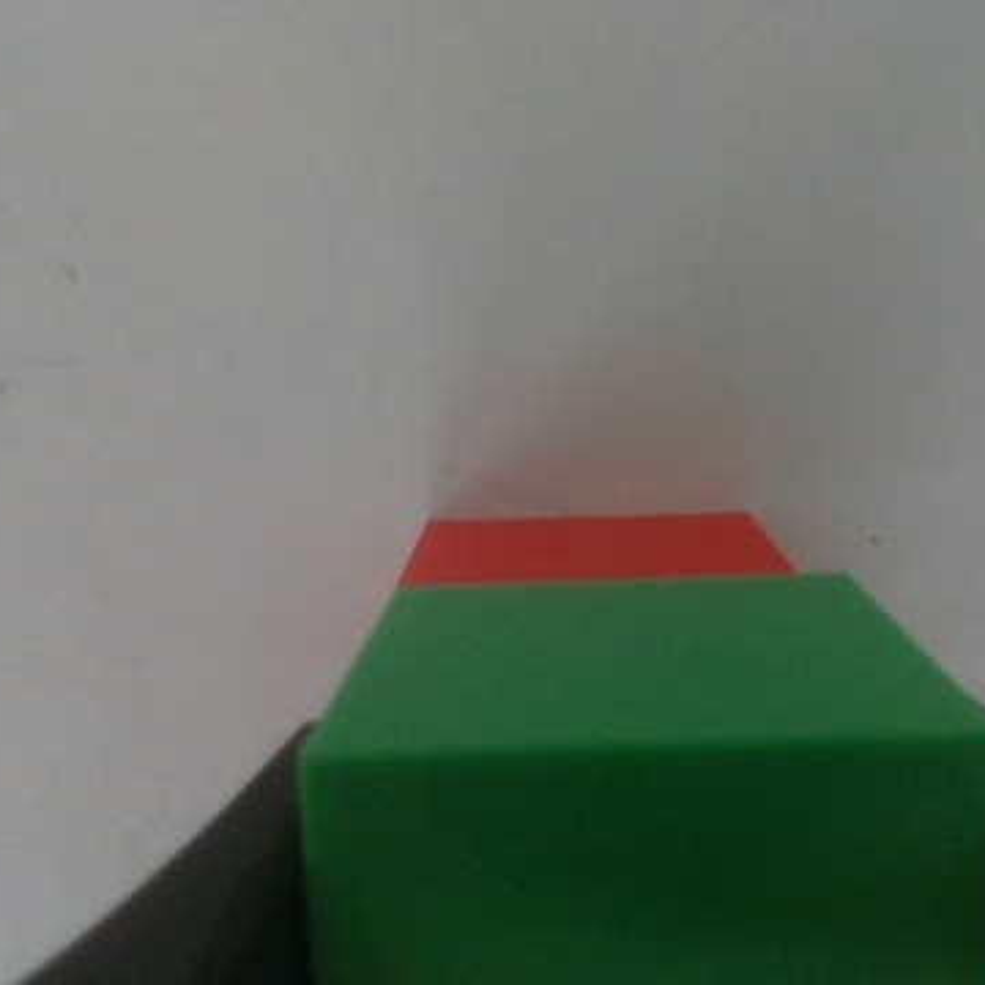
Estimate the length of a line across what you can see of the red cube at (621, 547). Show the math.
Real span ≈ 5.2 cm
Edges: (410, 555), (771, 542)
Span in the image = √((771 - 410)² + (555 - 542)²) = 361 px
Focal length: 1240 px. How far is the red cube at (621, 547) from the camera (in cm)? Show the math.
Depth = focal length × real span / span in the image = 1240 × 5.2 / 361 = 17.9 cm
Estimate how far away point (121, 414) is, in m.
0.174
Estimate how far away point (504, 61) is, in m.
0.171
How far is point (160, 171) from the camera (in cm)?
16.9
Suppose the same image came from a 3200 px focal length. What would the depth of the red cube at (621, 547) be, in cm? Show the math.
Depth = focal length × real span / span in the image = 3200 × 5.2 / 361 = 46.1 cm
